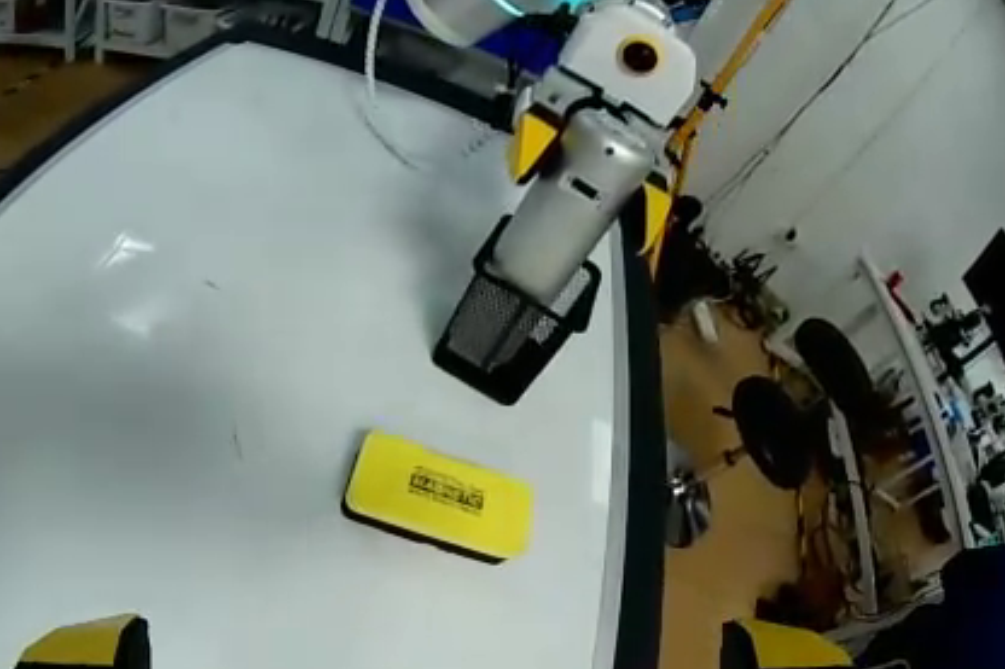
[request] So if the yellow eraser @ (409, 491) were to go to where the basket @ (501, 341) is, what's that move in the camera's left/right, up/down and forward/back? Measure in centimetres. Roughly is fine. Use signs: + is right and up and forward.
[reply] [6, 9, 4]
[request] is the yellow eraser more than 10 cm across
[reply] No
